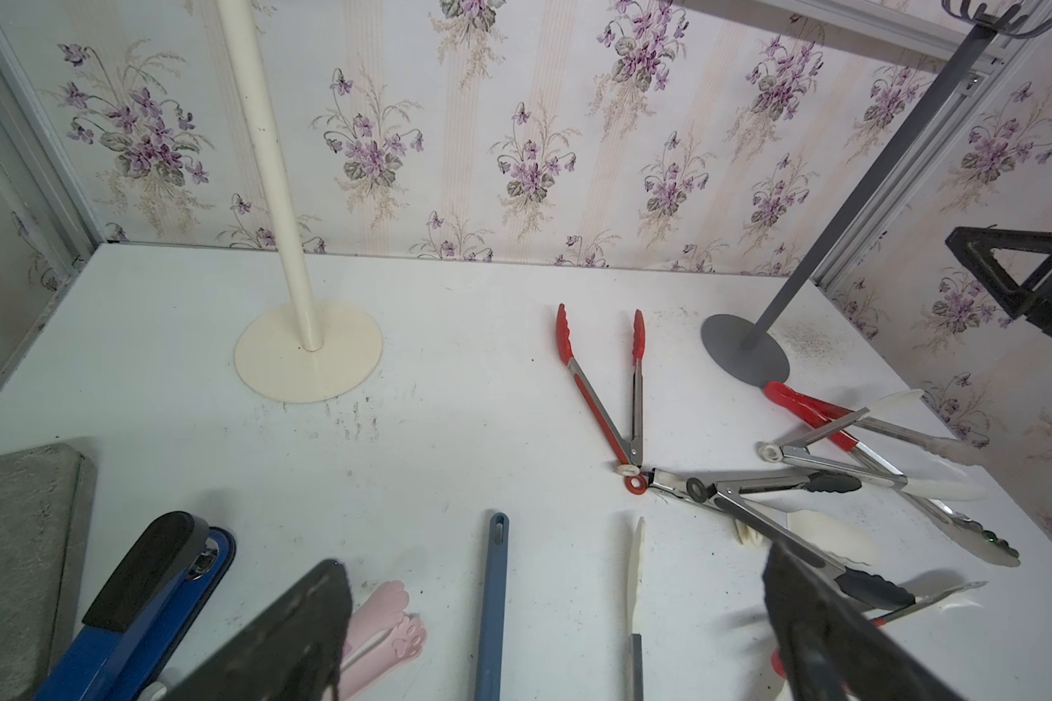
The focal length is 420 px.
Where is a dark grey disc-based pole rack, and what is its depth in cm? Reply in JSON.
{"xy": [765, 360], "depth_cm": 63.9}
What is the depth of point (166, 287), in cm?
46.4
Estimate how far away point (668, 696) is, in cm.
33.0
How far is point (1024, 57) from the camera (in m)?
0.625
